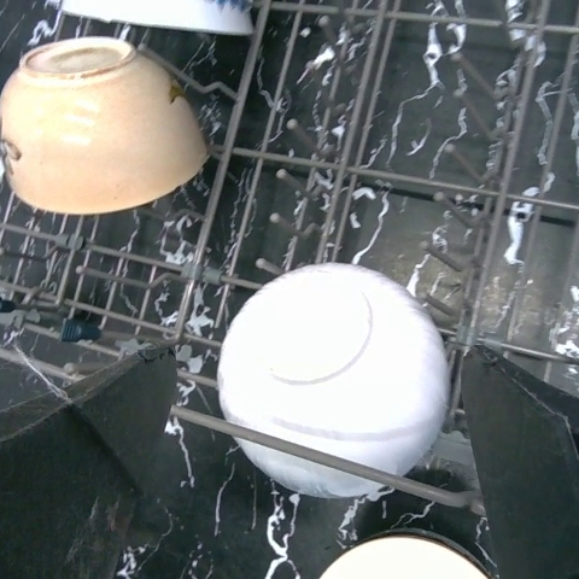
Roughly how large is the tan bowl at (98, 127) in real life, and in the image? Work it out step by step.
True size ~ 10.1 cm
Edges: (1, 146), (187, 103)
Size in pixels = sqrt((187 - 1)**2 + (146 - 103)**2) = 191 px
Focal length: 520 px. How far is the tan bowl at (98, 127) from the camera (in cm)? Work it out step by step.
Depth = focal length * true size / size in pixels = 520 * 10.1 / 191 = 27.5 cm
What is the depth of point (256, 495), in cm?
37.5
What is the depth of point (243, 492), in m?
0.377
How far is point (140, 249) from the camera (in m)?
0.410
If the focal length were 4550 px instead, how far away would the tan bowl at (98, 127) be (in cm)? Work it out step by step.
Depth = focal length * true size / size in pixels = 4550 * 10.1 / 191 = 240.6 cm
